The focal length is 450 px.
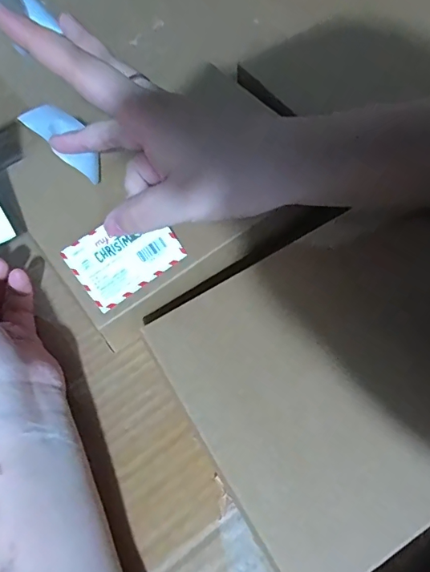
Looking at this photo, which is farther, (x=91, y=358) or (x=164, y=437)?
(x=91, y=358)

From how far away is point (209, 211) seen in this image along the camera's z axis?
0.240 m

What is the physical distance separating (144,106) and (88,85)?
0.093 feet

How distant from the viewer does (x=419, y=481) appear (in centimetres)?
21.4

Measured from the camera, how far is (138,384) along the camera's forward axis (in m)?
0.295

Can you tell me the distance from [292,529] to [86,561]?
3.76 inches

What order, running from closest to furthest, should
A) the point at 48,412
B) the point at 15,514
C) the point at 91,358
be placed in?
the point at 15,514
the point at 48,412
the point at 91,358

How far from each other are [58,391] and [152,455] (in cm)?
6.8

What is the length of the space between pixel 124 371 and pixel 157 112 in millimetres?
164

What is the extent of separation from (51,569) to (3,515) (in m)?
0.031

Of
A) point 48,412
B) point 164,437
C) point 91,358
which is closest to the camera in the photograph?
point 48,412

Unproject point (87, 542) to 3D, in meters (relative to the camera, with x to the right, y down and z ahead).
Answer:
(-0.060, 0.120, 0.212)

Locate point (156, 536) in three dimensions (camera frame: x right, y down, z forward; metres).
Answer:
(-0.032, 0.137, 0.249)

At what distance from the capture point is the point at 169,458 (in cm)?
26.9

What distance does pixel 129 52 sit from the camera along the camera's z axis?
47.3 cm

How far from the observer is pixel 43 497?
21.1 cm

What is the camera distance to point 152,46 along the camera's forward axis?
474 millimetres

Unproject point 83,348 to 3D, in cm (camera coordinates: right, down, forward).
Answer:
(-9.0, 4.3, 31.1)

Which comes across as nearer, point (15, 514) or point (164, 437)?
point (15, 514)

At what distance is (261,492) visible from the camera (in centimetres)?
21.7

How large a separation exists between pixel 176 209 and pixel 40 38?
10.2cm

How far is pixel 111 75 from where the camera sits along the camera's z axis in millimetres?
220
